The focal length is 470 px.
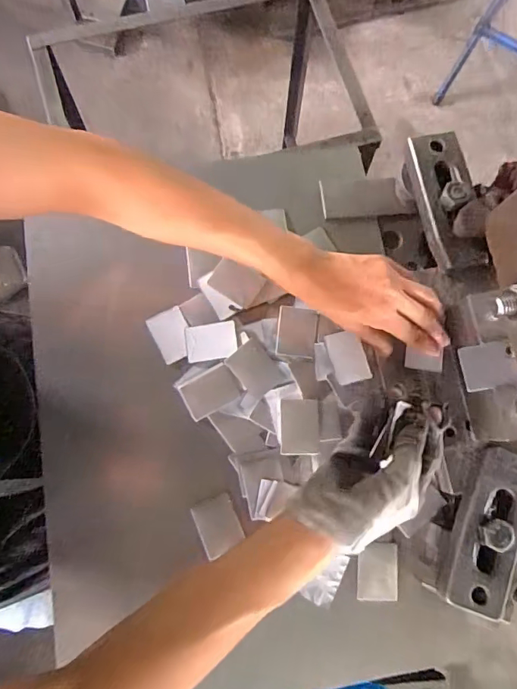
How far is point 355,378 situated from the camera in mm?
430

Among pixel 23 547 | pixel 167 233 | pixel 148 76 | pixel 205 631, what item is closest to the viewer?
pixel 205 631

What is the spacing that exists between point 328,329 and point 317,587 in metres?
0.227

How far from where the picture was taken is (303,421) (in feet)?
1.386

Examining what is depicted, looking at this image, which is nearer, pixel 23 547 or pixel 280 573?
pixel 280 573

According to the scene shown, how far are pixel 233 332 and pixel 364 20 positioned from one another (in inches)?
62.69

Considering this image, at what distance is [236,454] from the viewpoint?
42.2 centimetres

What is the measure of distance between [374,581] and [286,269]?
28.2 cm

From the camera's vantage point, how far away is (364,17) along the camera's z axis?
5.079 ft

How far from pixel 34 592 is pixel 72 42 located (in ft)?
5.006

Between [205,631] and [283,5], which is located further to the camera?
[283,5]

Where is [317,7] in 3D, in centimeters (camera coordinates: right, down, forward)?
(10.5, -60.3, 83.3)

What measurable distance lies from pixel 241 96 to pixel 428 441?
133.9 centimetres

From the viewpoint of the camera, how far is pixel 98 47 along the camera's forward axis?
1.405 metres

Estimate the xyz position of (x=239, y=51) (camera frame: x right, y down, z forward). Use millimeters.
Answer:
(-57, -907, 1442)

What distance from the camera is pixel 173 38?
4.659ft

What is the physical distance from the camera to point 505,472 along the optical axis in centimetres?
39.1

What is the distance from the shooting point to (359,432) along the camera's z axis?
1.231ft

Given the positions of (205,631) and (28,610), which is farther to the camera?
(28,610)

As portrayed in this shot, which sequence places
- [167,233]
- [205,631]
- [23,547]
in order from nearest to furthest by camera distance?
1. [205,631]
2. [167,233]
3. [23,547]

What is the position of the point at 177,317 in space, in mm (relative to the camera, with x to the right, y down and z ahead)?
(-77, -25, 438)

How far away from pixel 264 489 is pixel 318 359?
12.6cm

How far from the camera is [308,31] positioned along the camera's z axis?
1397 millimetres
